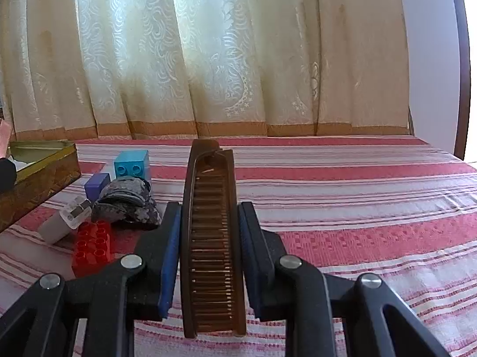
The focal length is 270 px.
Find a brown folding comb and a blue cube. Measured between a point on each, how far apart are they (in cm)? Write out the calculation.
Brown folding comb: pixel (210, 251), depth ~ 10.0 cm
Blue cube: pixel (132, 163), depth ~ 26.3 cm
Gap across the image ~ 7.9 cm
Depth gap = 26.3 - 10.0 = 16.3 cm
Total distance = sqrt(gap across the image**2 + depth gap**2) = sqrt(7.9**2 + 16.3**2) = 18.1 cm
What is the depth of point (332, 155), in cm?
43.4
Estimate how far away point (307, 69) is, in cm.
52.3
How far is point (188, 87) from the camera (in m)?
0.575
